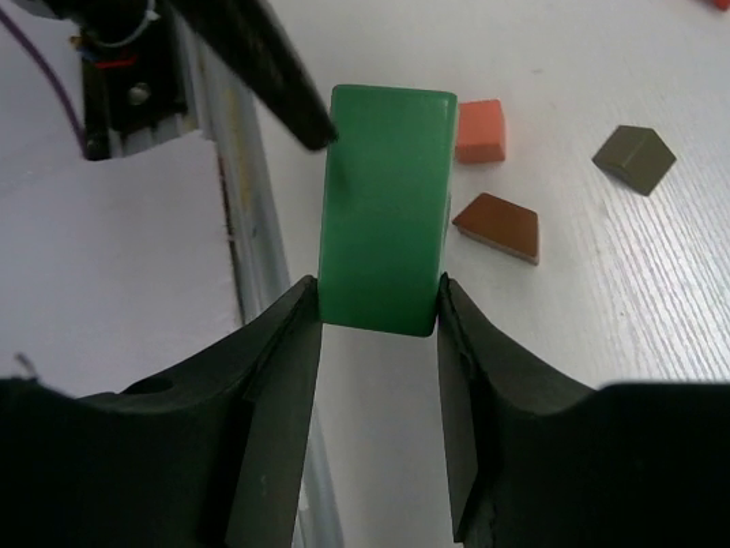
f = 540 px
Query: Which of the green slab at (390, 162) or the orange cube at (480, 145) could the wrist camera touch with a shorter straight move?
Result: the green slab
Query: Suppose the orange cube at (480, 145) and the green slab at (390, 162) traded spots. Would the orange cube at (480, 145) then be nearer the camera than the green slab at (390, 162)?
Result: yes
